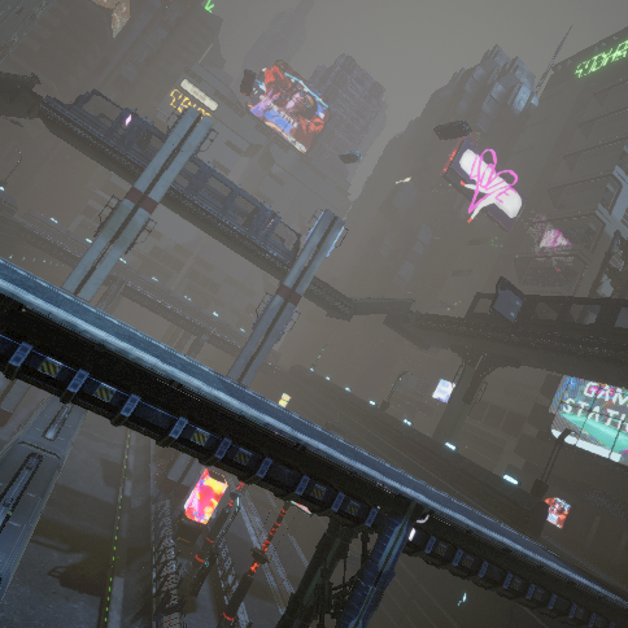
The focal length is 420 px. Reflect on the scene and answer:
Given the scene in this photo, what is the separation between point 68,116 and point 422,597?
4048 cm

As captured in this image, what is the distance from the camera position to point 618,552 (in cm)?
2865

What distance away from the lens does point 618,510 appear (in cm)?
3095

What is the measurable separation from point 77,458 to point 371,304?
28502mm

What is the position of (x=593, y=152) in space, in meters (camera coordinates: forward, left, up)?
(55.65, -38.68, 22.50)

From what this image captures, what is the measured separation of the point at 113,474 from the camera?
34925mm

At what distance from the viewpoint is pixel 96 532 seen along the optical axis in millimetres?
26812

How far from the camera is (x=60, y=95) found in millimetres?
75030

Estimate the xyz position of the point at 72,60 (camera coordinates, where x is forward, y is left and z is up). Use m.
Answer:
(70.38, 42.74, 44.96)

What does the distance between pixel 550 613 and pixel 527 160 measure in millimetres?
66560

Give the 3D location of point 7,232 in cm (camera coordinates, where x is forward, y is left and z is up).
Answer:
(4826, 3594, 967)

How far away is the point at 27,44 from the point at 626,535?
10051 cm

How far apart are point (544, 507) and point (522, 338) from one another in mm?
11310

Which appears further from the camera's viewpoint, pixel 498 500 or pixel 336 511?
pixel 498 500

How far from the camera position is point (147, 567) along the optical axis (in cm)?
2494

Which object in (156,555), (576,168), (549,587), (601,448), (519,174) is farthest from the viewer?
(519,174)

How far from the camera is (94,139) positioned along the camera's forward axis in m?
31.0

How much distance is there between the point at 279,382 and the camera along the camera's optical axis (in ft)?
205

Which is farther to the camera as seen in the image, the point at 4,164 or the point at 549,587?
the point at 4,164

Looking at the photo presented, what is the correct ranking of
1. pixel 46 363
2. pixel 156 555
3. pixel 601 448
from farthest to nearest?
1. pixel 601 448
2. pixel 156 555
3. pixel 46 363

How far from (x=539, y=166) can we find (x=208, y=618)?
2711 inches

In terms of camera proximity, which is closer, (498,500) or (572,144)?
(498,500)

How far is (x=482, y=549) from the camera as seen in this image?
1501 centimetres
